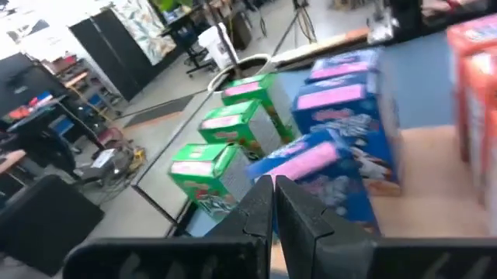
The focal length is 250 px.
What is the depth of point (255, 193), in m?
0.09
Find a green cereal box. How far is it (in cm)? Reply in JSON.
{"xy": [210, 165], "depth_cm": 21.3}
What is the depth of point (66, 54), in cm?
453.4
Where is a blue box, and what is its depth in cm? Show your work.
Location: (356, 61)
Edge pixels: (310, 71), (378, 58)
Size in the image = √((378 - 310)² + (71 - 58)²) = 69 px
Actual size ≈ 6.4 cm
Distance from the camera = focal length × actual size / size in the image = 250 × 6.4 / 69 = 23.2 cm
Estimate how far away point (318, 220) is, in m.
0.07
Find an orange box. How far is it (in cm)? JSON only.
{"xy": [471, 36], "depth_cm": 18.3}
